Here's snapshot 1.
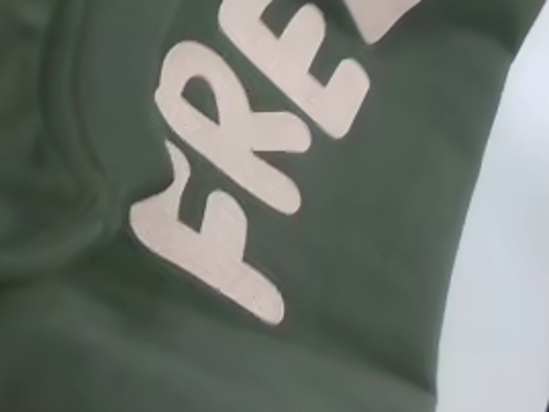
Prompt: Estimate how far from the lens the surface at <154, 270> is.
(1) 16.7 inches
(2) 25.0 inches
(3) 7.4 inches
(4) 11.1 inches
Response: (4) 11.1 inches

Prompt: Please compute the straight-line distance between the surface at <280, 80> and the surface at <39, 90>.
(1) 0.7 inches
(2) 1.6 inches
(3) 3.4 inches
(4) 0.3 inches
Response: (3) 3.4 inches

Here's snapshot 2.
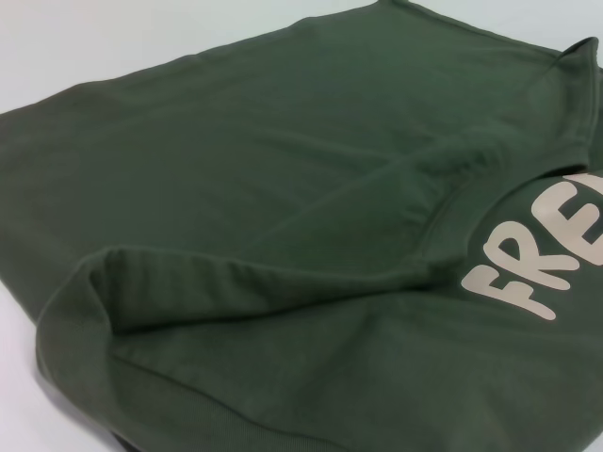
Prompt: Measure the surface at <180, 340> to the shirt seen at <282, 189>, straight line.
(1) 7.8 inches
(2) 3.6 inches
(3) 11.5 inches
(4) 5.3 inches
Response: (4) 5.3 inches

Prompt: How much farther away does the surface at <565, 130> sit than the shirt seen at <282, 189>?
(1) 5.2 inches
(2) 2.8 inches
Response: (2) 2.8 inches

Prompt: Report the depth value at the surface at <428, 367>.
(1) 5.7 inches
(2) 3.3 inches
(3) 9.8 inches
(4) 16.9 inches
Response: (3) 9.8 inches

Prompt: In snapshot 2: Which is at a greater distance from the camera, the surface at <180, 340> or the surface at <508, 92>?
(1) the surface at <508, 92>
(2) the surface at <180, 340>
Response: (1) the surface at <508, 92>

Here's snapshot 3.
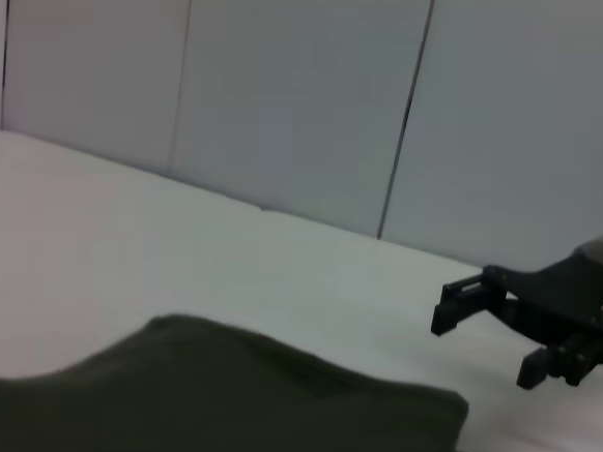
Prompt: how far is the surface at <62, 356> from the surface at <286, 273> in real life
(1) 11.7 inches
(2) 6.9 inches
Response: (1) 11.7 inches

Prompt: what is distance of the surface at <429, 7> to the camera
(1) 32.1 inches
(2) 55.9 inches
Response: (1) 32.1 inches

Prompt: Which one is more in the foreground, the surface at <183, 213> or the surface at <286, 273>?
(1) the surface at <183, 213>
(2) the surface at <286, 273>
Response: (2) the surface at <286, 273>

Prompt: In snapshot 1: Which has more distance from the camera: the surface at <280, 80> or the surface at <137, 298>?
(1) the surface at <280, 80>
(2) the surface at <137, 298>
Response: (1) the surface at <280, 80>

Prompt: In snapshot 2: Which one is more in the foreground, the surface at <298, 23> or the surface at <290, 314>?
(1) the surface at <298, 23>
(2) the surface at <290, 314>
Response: (2) the surface at <290, 314>

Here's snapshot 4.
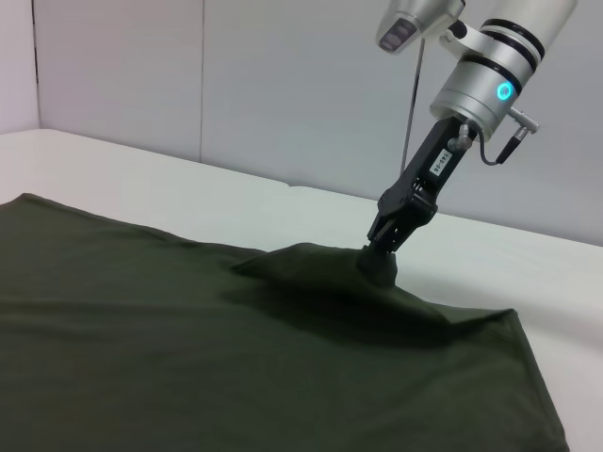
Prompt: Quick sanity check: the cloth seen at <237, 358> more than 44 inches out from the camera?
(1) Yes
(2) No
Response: (2) No

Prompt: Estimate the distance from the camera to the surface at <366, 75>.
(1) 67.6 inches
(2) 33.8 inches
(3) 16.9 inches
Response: (2) 33.8 inches

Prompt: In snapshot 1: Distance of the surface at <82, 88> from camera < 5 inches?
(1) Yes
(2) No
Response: (2) No

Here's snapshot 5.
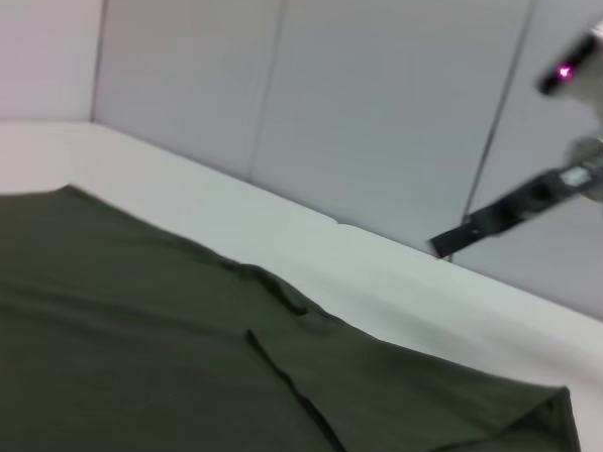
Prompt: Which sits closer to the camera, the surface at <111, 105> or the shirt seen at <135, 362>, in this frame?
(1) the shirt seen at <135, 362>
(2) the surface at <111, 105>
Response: (1) the shirt seen at <135, 362>

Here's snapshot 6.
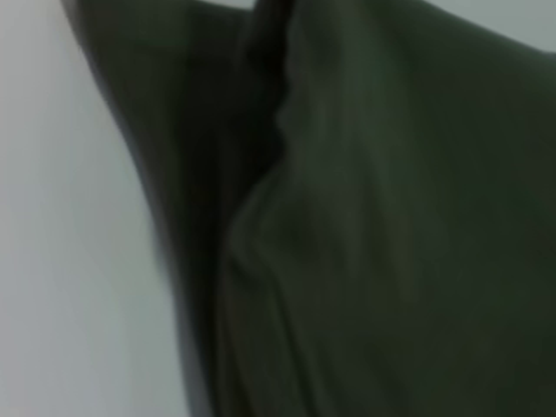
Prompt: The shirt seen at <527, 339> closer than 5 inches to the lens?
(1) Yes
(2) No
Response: (2) No

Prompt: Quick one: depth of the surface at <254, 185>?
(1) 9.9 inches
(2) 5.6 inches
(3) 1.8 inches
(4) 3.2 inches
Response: (1) 9.9 inches

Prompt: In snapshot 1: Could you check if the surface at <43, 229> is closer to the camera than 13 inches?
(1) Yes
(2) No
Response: (1) Yes

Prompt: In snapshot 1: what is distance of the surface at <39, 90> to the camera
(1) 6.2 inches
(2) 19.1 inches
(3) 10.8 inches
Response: (3) 10.8 inches

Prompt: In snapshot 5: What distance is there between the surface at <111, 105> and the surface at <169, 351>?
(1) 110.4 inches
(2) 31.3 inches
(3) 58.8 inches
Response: (2) 31.3 inches

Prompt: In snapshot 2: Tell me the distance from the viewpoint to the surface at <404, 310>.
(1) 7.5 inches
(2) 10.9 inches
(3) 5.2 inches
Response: (2) 10.9 inches

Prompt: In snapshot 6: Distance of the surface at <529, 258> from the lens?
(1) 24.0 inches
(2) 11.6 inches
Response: (2) 11.6 inches

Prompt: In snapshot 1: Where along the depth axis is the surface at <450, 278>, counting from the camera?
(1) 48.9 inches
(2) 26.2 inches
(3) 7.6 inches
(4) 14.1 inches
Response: (4) 14.1 inches

